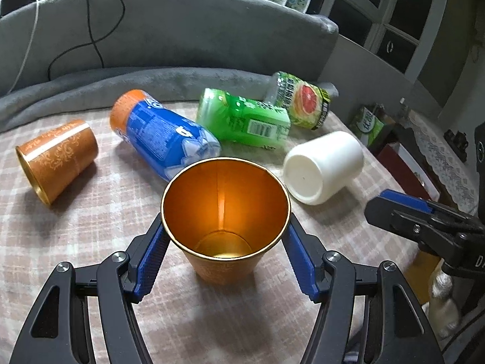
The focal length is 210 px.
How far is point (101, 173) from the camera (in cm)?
20.3
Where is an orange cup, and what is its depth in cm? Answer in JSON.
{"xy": [52, 159], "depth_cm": 13.8}
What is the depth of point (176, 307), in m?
0.13
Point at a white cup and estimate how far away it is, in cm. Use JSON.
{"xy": [318, 167], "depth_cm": 19.1}
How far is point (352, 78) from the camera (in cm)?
49.9
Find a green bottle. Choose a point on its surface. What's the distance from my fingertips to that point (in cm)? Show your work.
Where the fingertips would meet: pixel (226, 216), depth ~ 13.1 cm
Green bottle: pixel (242, 120), depth ~ 24.4 cm
Ahead = object depth - fingertip depth = 24.4 - 13.1 = 11.3 cm
Right of the fingertips ~ 1.9 cm
Down from the fingertips ~ -8.5 cm
Straight-line distance = sqrt(ahead**2 + right**2 + down**2) = sqrt(11.3**2 + 1.9**2 + (-8.5)**2) = 14.3 cm
